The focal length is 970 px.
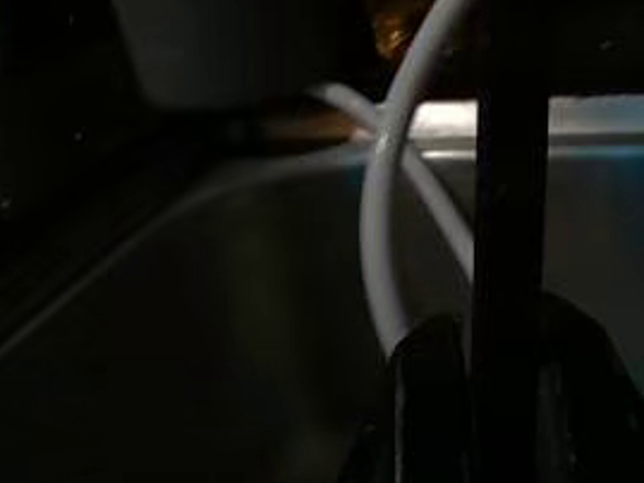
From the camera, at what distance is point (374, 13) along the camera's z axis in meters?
0.498

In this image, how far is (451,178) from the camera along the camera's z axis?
1.510 ft

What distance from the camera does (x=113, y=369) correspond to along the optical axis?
16.86 inches

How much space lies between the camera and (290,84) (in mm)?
491

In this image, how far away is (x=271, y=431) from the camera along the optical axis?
511mm

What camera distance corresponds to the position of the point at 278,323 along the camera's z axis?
492 mm

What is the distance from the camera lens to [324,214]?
0.481 metres

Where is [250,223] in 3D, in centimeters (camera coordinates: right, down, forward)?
(-3.4, -1.0, 48.1)

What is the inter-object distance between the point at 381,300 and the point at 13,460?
16.1 cm

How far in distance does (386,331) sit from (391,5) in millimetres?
229

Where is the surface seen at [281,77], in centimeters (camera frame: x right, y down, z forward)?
(-2.0, -8.3, 48.7)

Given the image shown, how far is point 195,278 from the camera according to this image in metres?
0.469

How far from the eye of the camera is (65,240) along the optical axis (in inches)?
16.67

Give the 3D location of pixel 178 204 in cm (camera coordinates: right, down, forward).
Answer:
(-6.8, -1.9, 47.4)
